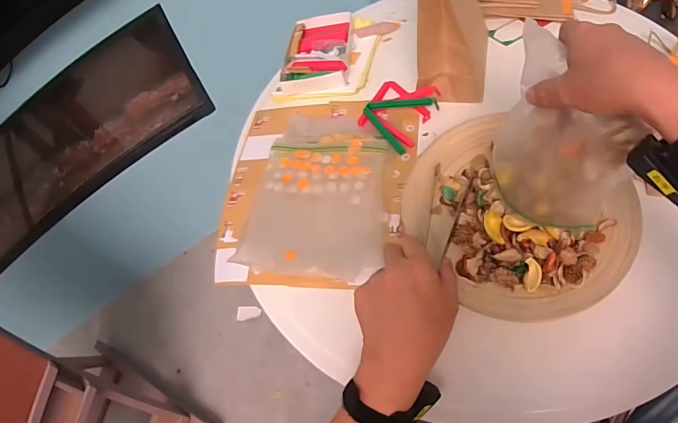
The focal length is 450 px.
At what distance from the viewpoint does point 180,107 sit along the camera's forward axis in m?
1.099

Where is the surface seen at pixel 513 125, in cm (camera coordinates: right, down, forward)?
(18.0, -9.2, 43.5)

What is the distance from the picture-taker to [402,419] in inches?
15.37

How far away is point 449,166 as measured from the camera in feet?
1.861

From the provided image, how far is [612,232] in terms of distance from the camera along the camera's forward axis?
17.85 inches

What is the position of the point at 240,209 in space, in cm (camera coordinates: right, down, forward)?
(-15.4, -0.3, 67.8)

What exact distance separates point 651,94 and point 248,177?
0.585 meters

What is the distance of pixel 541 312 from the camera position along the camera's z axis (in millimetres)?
431

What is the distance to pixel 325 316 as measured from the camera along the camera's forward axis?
537 millimetres

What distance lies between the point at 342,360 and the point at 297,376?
0.709m

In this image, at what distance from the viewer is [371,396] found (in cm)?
38.4

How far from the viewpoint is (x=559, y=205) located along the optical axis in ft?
1.421

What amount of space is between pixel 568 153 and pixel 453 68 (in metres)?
0.305

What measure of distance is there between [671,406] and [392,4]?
94.5cm

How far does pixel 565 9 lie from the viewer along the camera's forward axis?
28.37 inches

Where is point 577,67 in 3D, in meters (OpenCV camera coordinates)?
(0.184, -0.118, 0.302)

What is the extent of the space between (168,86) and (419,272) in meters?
0.903
